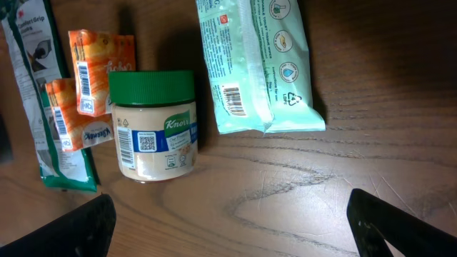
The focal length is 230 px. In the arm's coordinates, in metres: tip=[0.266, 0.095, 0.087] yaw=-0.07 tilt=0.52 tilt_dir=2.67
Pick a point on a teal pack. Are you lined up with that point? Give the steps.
Teal pack: pixel (255, 51)
Spot straight below the gripper: (287, 146)
Offset right in the image ≈ -0.018 m
Offset up in the image ≈ 0.069 m
Image right, in the arm's axes = (cos(yaw), sin(yaw)) = (cos(-0.07), sin(-0.07)) = (0.998, -0.070)
Image up, in the arm's axes = (-sin(yaw), cos(yaw)) = (0.070, 0.998)
Move = offset right × image right + offset up × image up = -0.018 × (0.998, -0.070) + 0.069 × (0.070, 0.998) = (-0.013, 0.070) m
Goal = tip + move = (0.266, 0.095) + (-0.013, 0.070) = (0.253, 0.165) m
Distance to move = √((-0.013)² + 0.070²) = 0.071 m
Lined up (within 0.02 m)? 0.071 ≥ 0.02, so no
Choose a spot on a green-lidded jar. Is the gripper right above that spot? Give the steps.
Green-lidded jar: pixel (153, 95)
Spot straight below the gripper: (287, 146)
Offset right in the image ≈ -0.080 m
Offset up in the image ≈ 0.040 m
Image right, in the arm's axes = (cos(yaw), sin(yaw)) = (cos(-0.07), sin(-0.07)) = (0.998, -0.070)
Image up, in the arm's axes = (-sin(yaw), cos(yaw)) = (0.070, 0.998)
Move = offset right × image right + offset up × image up = -0.080 × (0.998, -0.070) + 0.040 × (0.070, 0.998) = (-0.077, 0.046) m
Goal = tip + move = (0.266, 0.095) + (-0.077, 0.046) = (0.189, 0.141) m
Distance to move = √((-0.077)² + 0.046²) = 0.090 m
Lined up (within 0.02 m)? 0.090 ≥ 0.02, so no
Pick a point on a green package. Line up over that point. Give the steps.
Green package: pixel (27, 20)
Spot straight below the gripper: (287, 146)
Offset right in the image ≈ -0.338 m
Offset up in the image ≈ 0.120 m
Image right, in the arm's axes = (cos(yaw), sin(yaw)) = (cos(-0.07), sin(-0.07)) = (0.998, -0.070)
Image up, in the arm's axes = (-sin(yaw), cos(yaw)) = (0.070, 0.998)
Move = offset right × image right + offset up × image up = -0.338 × (0.998, -0.070) + 0.120 × (0.070, 0.998) = (-0.329, 0.143) m
Goal = tip + move = (0.266, 0.095) + (-0.329, 0.143) = (-0.063, 0.238) m
Distance to move = √((-0.329)² + 0.143²) = 0.359 m
Lined up already (within 0.02 m)? 0.359 ≥ 0.02, so no
